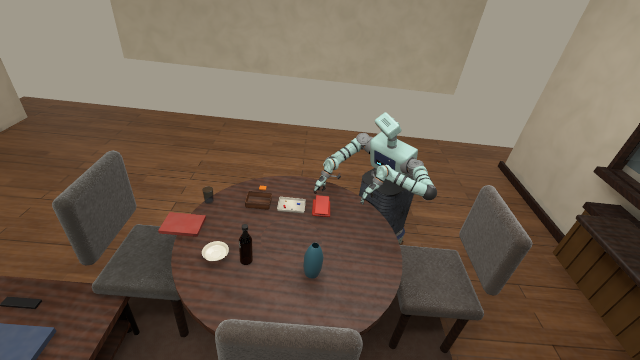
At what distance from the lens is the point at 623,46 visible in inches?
112.94

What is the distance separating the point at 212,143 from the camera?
413.9cm

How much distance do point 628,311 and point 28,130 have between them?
6.22m

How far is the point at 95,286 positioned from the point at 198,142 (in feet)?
8.54

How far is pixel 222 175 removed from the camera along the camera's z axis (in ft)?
11.81

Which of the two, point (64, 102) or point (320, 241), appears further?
point (64, 102)

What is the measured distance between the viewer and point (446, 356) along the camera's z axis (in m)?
2.18

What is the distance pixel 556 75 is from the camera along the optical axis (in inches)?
143.22

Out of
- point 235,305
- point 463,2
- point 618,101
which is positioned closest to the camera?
point 235,305

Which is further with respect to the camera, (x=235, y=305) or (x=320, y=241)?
(x=320, y=241)

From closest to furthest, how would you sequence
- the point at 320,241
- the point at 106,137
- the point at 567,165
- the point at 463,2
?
1. the point at 320,241
2. the point at 567,165
3. the point at 106,137
4. the point at 463,2

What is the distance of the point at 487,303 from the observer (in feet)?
8.45

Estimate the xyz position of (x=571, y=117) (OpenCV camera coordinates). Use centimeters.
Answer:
(263.8, -65.5, 336.8)

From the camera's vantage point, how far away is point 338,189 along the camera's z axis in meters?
2.37

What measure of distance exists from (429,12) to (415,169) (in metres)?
5.03

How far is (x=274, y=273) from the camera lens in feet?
5.58

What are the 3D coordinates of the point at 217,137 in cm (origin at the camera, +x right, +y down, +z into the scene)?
(-136.5, -56.6, 427.7)

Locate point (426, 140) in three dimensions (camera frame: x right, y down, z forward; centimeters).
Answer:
(161.0, -59.7, 485.4)

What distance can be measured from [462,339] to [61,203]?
2.57 metres

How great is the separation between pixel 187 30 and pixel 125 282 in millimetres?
5721

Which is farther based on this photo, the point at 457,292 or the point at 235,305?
the point at 457,292

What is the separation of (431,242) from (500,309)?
30.42 inches

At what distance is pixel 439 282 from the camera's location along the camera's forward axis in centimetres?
203.0
